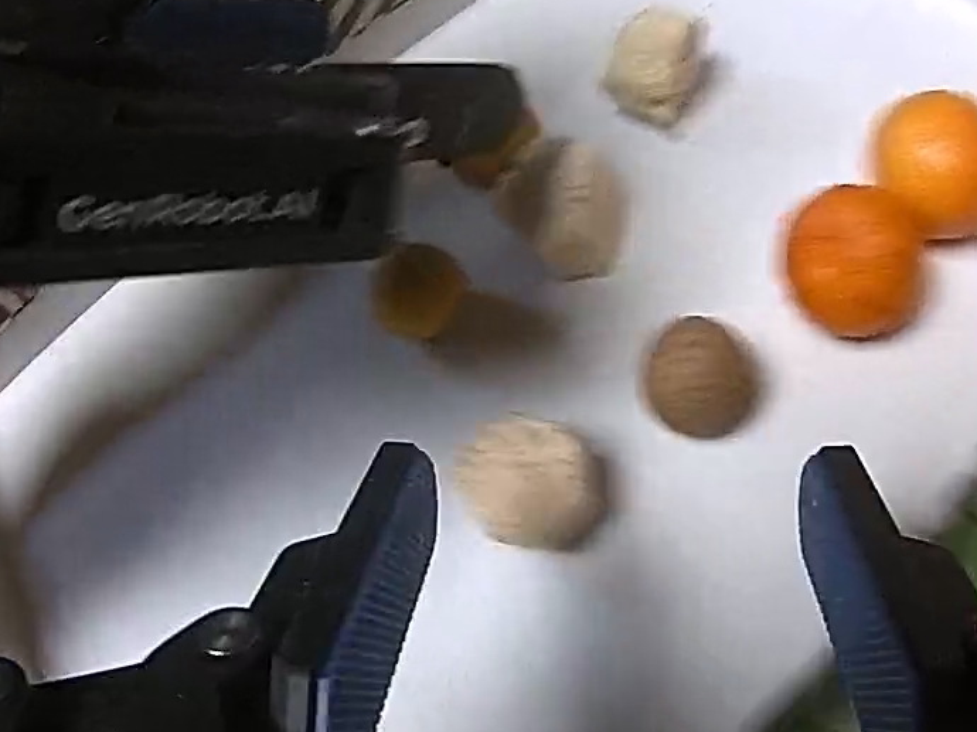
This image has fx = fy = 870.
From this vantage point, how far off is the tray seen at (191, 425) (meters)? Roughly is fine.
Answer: About 0.20 meters
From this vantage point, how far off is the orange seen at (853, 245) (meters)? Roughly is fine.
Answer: About 0.16 meters
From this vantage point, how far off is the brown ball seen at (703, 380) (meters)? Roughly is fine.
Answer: About 0.16 meters
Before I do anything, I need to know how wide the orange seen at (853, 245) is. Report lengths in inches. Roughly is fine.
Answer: About 1 inch
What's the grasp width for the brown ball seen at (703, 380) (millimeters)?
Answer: About 24 millimeters
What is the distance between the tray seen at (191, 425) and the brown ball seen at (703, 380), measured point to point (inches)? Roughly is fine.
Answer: About 5 inches
